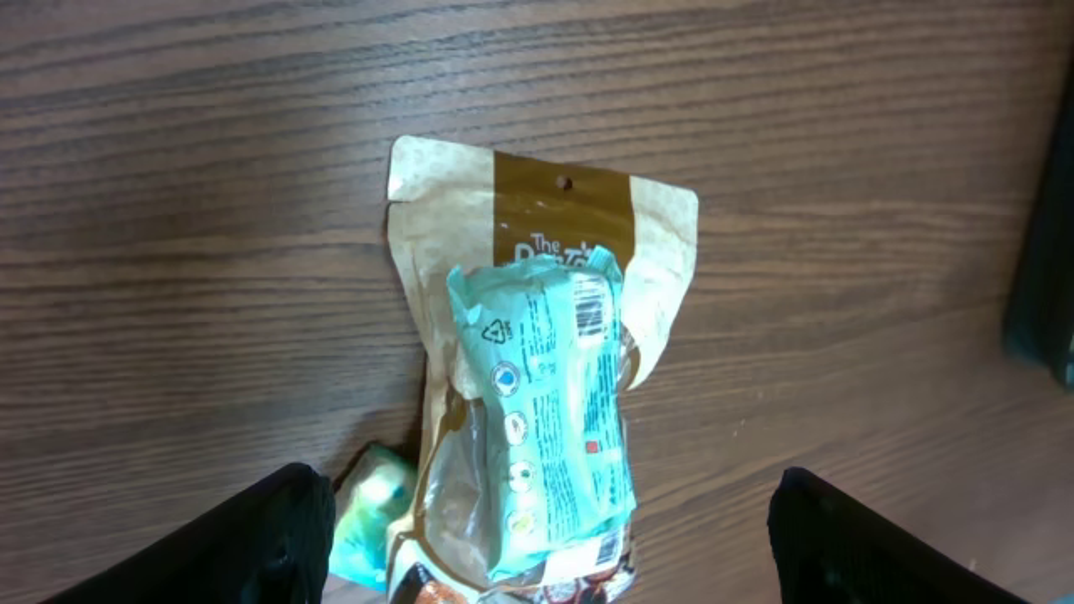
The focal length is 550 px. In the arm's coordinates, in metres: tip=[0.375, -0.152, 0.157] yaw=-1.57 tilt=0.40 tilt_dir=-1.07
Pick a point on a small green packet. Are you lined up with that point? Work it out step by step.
Small green packet: at (534, 307)
Spot straight below the gripper: (415, 296)
Gap right in the image ≈ 0.040 m
Gap up in the image ≈ 0.001 m
Image right, in the arm's axes = (cos(yaw), sin(yaw)) = (cos(-1.57), sin(-1.57)) = (0.001, -1.000)
Image up, in the arm's axes = (-sin(yaw), cos(yaw)) = (1.000, 0.001)
Move = gap right × image right + gap up × image up = 0.040 × (0.001, -1.000) + 0.001 × (1.000, 0.001) = (0.001, -0.040) m
Target = tip + move = (0.375, -0.152) + (0.001, -0.040) = (0.376, -0.192) m
Distance to move = √(0.001² + (-0.040)²) = 0.040 m
Lined up (within 0.02 m)? 0.040 ≥ 0.02, so no
